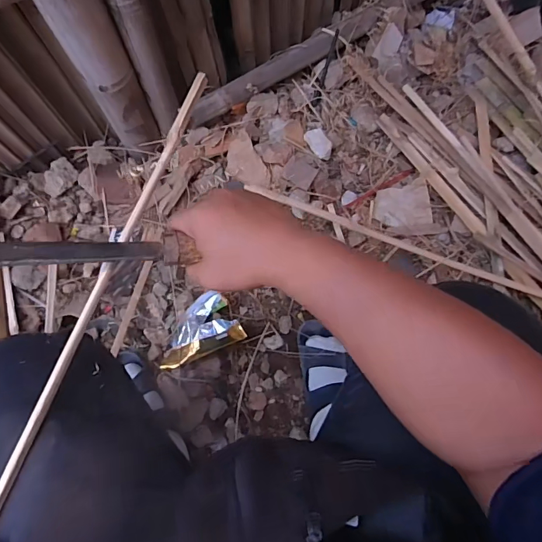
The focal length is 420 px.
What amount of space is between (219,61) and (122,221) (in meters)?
0.338

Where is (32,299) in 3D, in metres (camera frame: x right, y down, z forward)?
(-0.416, 0.049, 0.708)

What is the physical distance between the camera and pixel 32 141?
2.283ft

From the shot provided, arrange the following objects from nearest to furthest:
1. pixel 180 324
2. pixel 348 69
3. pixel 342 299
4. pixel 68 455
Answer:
pixel 342 299 → pixel 68 455 → pixel 180 324 → pixel 348 69

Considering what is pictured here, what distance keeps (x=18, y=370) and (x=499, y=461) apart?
369 mm

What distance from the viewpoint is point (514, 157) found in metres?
0.788

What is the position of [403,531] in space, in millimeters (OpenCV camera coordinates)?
(91, 180, 311)

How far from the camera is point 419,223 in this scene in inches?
30.72

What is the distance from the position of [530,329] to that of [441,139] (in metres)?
0.497

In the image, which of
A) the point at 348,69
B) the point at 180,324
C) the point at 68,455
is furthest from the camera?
the point at 348,69

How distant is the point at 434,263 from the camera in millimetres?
758

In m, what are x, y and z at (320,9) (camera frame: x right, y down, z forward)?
(0.095, -0.504, 0.771)

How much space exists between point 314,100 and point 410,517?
0.706 m

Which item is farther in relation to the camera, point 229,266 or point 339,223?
point 339,223

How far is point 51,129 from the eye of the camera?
0.696 metres

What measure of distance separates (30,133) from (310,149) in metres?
0.497

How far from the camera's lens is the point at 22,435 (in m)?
0.328

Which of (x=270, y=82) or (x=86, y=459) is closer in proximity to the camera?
(x=86, y=459)

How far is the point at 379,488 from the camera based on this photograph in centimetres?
33.0

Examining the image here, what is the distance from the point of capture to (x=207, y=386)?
73.1 cm

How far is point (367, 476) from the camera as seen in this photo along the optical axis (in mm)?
336

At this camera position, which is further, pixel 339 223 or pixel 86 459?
pixel 339 223

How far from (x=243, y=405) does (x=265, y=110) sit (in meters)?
0.537
